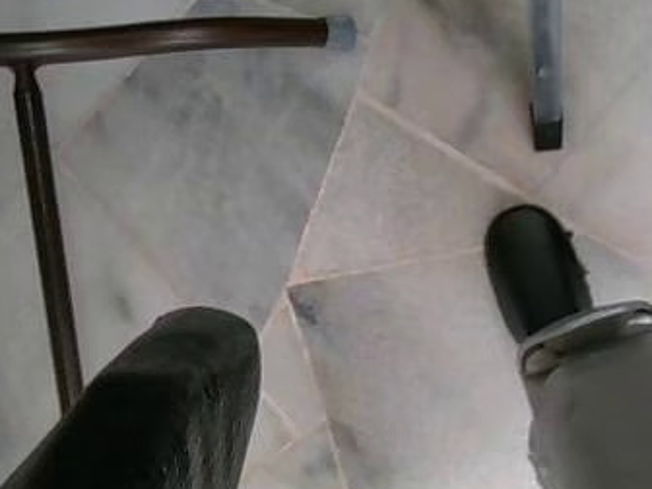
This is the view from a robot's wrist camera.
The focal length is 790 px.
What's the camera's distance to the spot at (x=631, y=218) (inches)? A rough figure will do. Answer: The camera depth at the spot at (x=631, y=218) is 23 inches.
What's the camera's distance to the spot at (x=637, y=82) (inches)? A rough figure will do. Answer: The camera depth at the spot at (x=637, y=82) is 23 inches.
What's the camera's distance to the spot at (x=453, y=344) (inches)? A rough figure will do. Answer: The camera depth at the spot at (x=453, y=344) is 25 inches.
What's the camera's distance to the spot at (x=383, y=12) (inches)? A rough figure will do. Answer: The camera depth at the spot at (x=383, y=12) is 24 inches.
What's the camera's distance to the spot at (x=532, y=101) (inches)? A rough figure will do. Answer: The camera depth at the spot at (x=532, y=101) is 23 inches.
